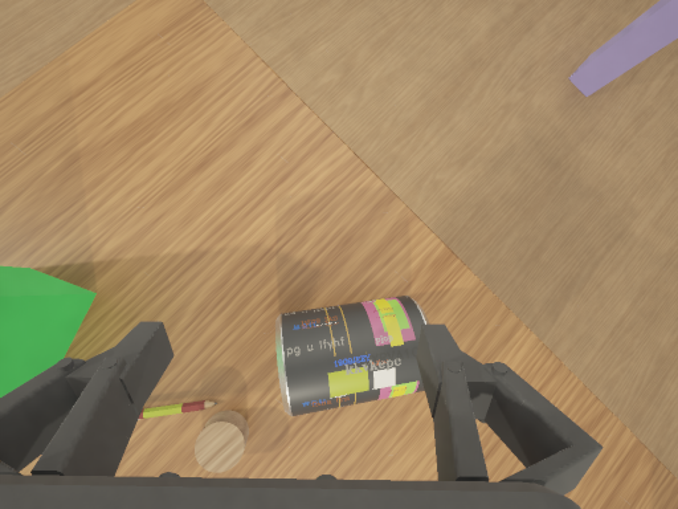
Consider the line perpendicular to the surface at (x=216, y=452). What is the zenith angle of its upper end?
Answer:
0°
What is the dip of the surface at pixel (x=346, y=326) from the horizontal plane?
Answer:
41°
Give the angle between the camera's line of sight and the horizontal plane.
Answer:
80°
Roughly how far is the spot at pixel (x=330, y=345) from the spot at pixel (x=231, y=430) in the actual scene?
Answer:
0.11 meters
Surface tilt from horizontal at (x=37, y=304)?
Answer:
90°
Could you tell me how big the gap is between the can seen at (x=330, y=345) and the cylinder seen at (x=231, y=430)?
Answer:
0.04 meters
